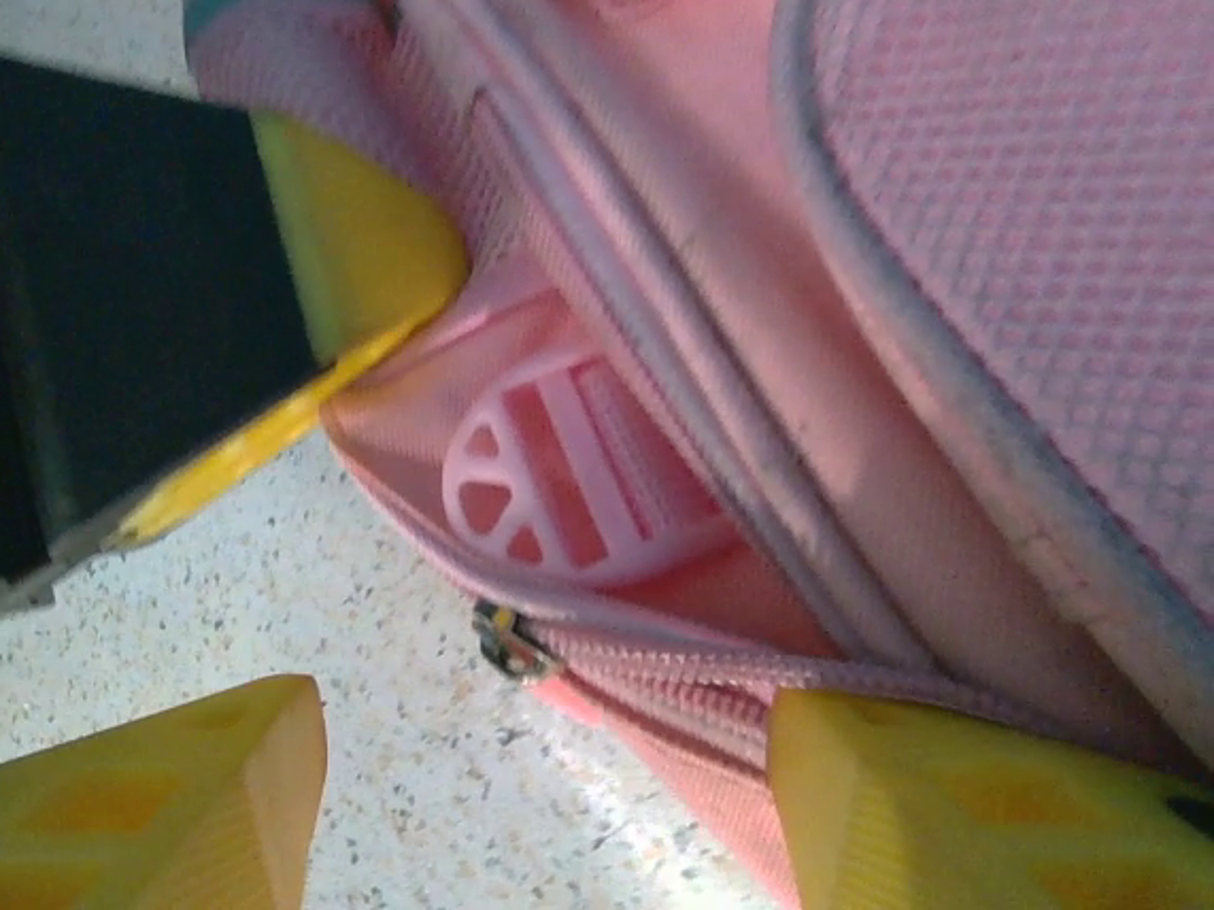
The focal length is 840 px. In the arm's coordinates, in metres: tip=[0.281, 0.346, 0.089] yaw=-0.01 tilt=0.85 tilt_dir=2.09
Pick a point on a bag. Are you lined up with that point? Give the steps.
Bag: pixel (815, 379)
Spot straight below the gripper: (616, 703)
Offset right in the picture ≈ 0.031 m
Offset up in the picture ≈ 0.036 m
Picture right, in the arm's axes = (cos(yaw), sin(yaw)) = (cos(-0.01), sin(-0.01)) = (1.000, -0.010)
Picture up, in the arm's axes = (-sin(yaw), cos(yaw)) = (0.010, 1.000)
Move = offset right · picture right + offset up · picture up = 0.031 · (1.000, -0.010) + 0.036 · (0.010, 1.000) = (0.031, 0.036) m
Goal = tip + move = (0.281, 0.346) + (0.031, 0.036) = (0.312, 0.382) m
Distance to move = √(0.031² + 0.036²) = 0.048 m
Lined up (within 0.02 m)? 0.048 ≥ 0.02, so no
